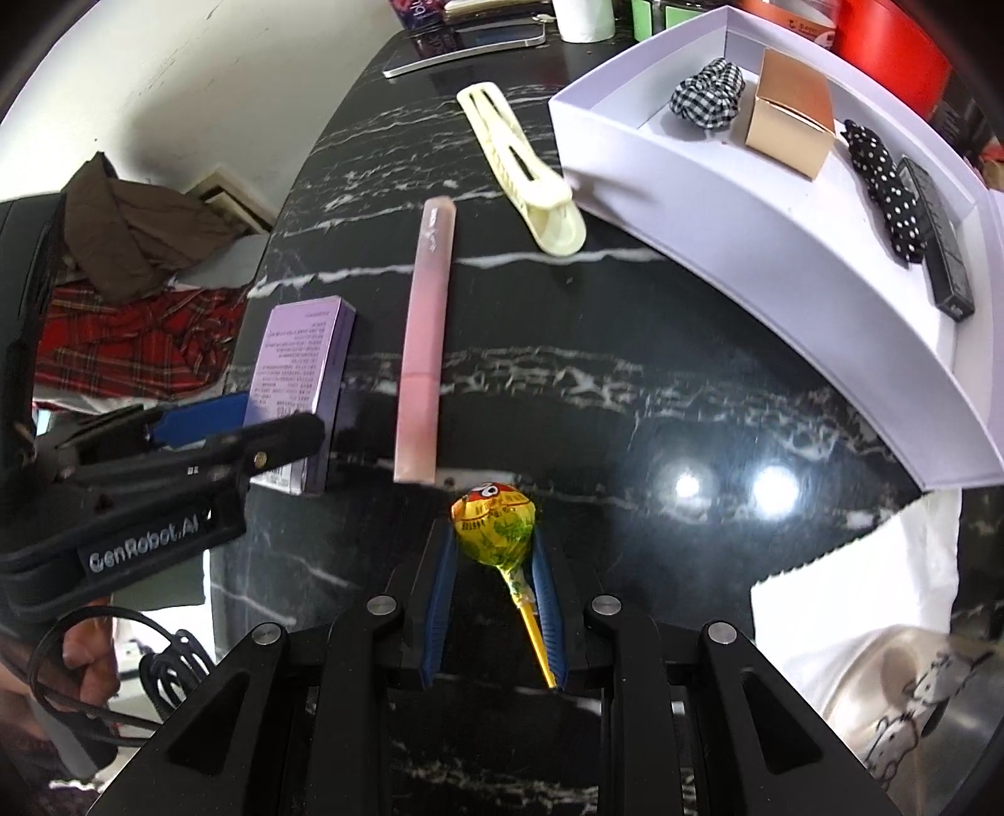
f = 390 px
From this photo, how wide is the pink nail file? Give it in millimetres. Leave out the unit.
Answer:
16
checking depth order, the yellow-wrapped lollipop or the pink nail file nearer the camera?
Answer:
yellow-wrapped lollipop
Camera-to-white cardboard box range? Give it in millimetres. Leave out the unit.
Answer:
80
